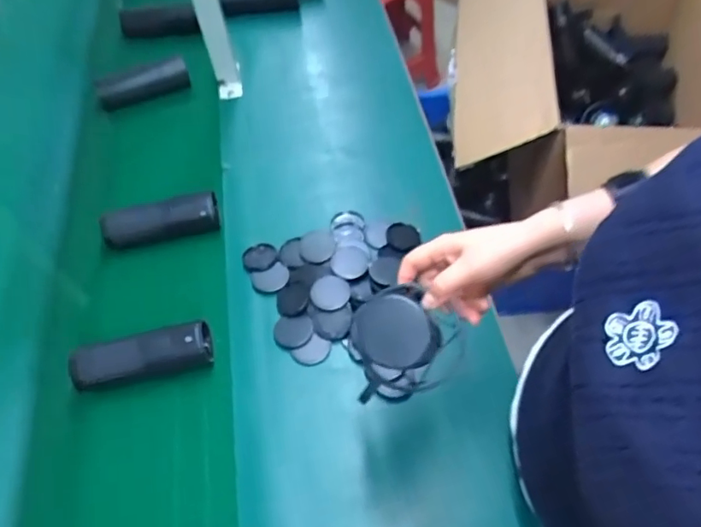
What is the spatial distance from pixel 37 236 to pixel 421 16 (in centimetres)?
156.9

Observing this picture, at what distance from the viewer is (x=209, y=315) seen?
1.556m

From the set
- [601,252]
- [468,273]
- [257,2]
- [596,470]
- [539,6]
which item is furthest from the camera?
[539,6]

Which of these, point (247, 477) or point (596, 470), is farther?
point (247, 477)

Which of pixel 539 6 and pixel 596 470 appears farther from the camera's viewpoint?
pixel 539 6

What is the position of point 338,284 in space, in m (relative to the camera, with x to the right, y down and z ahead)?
(-0.016, 0.028, 0.719)

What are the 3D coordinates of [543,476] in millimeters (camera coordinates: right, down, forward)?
(184, 203, 521)

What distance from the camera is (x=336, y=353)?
0.691 m

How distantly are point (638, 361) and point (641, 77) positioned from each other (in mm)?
1362

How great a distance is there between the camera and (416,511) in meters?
0.639

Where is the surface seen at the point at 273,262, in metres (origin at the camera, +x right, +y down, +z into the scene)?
(-0.110, -0.002, 0.771)

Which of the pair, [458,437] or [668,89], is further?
[668,89]

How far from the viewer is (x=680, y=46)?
4.620 ft

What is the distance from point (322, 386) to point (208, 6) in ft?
2.864

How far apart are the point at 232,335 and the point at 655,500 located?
59.1 centimetres

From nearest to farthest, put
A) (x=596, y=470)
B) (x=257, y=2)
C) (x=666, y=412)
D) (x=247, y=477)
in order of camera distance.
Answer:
1. (x=666, y=412)
2. (x=596, y=470)
3. (x=247, y=477)
4. (x=257, y=2)

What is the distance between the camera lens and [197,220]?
80.1 centimetres

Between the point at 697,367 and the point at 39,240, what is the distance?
154.4 cm

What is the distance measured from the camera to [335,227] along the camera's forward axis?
0.808m

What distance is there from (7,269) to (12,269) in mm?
11

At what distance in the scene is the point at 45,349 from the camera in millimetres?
1333

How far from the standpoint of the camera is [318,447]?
66.1 centimetres

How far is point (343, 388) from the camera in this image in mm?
685
